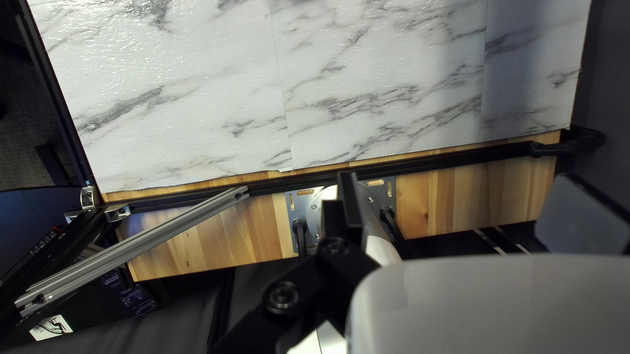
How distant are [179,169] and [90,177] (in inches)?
5.42

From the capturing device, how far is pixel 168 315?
100.0cm

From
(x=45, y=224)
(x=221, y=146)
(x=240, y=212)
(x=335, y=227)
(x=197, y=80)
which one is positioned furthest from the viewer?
(x=45, y=224)

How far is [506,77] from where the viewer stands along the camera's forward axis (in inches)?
20.83

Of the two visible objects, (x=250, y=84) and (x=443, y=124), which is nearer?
(x=250, y=84)

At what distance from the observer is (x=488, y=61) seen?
0.52m

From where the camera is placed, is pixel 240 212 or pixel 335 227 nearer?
pixel 335 227

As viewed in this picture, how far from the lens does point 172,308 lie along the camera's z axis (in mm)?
1016

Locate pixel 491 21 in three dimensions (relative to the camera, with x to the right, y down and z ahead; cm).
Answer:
(26.4, -22.5, 49.7)

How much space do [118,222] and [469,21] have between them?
60.7 cm

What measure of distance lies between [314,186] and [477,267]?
0.49 metres

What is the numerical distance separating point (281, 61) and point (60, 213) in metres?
0.60

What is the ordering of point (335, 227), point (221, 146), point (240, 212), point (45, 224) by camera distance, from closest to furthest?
point (335, 227)
point (221, 146)
point (240, 212)
point (45, 224)

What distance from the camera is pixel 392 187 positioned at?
58.6 cm

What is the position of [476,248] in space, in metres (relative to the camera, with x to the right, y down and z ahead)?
(0.494, 0.208, 1.014)

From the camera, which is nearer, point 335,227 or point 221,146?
point 335,227

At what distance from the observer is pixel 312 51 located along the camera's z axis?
1.615 ft

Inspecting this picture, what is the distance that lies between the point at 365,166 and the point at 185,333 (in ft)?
2.38

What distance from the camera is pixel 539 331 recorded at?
61mm

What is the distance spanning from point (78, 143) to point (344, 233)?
543 millimetres

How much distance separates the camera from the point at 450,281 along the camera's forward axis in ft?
0.24

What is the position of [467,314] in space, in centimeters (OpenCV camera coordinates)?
(3.0, 2.6, 6.5)

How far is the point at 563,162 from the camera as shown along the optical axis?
60.0 cm
